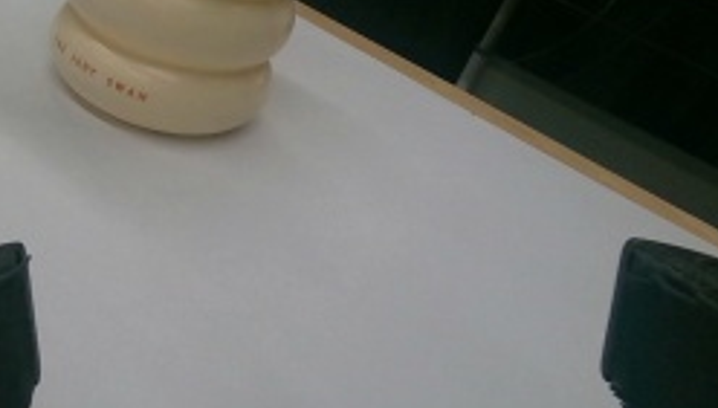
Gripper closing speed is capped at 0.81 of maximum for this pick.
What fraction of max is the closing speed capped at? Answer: It's capped at 0.81 of maximum.
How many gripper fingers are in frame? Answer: Two gripper fingers are in frame.
How far is the spot at pixel (x=79, y=218) from me, looking through this camera in mm? Answer in a sentence. Answer: The depth of the spot at pixel (x=79, y=218) is 207 millimetres.
As seen in the photo, which lies farther from the camera: the spot at pixel (x=343, y=270) or the spot at pixel (x=513, y=215)? Answer in a sentence. Answer: Out of the spot at pixel (x=343, y=270) and the spot at pixel (x=513, y=215), the one further from the camera is the spot at pixel (x=513, y=215).
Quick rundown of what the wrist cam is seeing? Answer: A rounded, cream-coloured ridged object sits on a pale flat surface with a tan edge, with dark gripper fingers at the left and right and a dark area beyond the edge.
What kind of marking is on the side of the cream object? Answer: Small red lettering
Estimate the camera's range to the point @ (x=172, y=7). Measure in mm. Answer in a sentence. Answer: Judging by eye, the point @ (x=172, y=7) is 232 millimetres from the camera.
